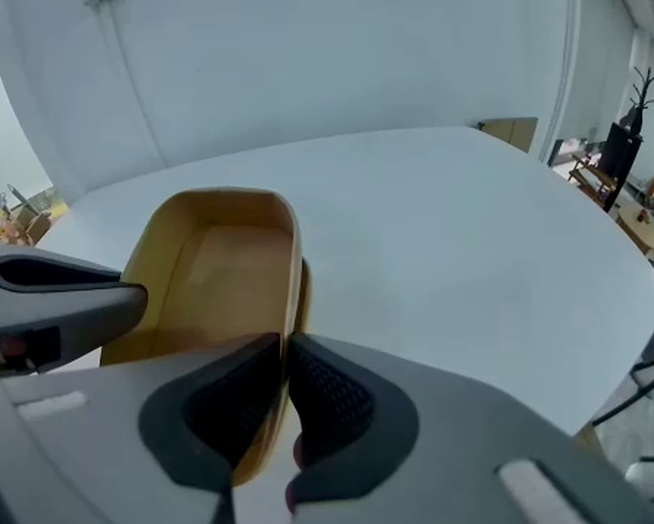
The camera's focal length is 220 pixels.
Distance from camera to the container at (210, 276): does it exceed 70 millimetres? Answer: Yes
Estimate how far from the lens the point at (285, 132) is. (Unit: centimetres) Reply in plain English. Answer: Along the camera's viewing axis, the point at (285, 132) is 50.0 centimetres out.
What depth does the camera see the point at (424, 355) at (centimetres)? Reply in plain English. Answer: The range from the camera to the point at (424, 355) is 18.2 centimetres.
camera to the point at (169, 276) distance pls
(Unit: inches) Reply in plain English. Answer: Relative to the camera, the point at (169, 276) sits at a depth of 5.5 inches.
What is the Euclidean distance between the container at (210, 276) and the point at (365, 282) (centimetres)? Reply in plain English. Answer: From the container at (210, 276) to the point at (365, 282) it is 14.7 centimetres.
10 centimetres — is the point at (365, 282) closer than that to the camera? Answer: No
